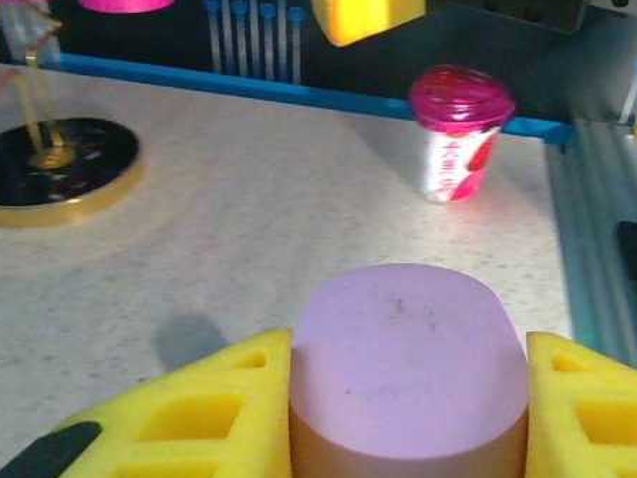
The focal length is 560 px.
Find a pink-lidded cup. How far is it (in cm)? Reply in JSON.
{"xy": [462, 108], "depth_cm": 47.7}
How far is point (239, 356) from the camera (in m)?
0.081
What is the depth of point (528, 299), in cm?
44.3
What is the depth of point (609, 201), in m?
0.561
